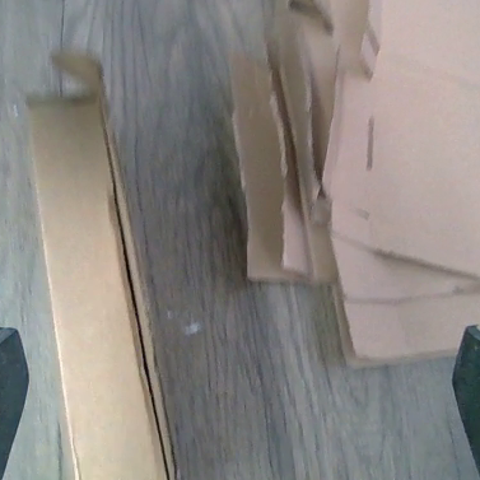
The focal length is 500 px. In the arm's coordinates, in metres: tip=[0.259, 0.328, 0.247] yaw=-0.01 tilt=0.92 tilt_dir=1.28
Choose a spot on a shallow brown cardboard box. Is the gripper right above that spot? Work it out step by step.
Shallow brown cardboard box: pixel (115, 423)
Spot straight below the gripper: (146, 379)
Offset right in the image ≈ -0.010 m
Offset up in the image ≈ -0.014 m
Image right, in the arm's axes = (cos(yaw), sin(yaw)) = (cos(-0.01), sin(-0.01)) = (1.000, -0.010)
Image up, in the arm's axes = (-sin(yaw), cos(yaw)) = (0.010, 1.000)
Move = offset right × image right + offset up × image up = -0.010 × (1.000, -0.010) + (-0.014) × (0.010, 1.000) = (-0.010, -0.014) m
Target = tip + move = (0.259, 0.328) + (-0.010, -0.014) = (0.249, 0.314) m
Distance to move = √((-0.010)² + (-0.014)²) = 0.017 m
Lined up (within 0.02 m)? 0.017 < 0.02, so yes
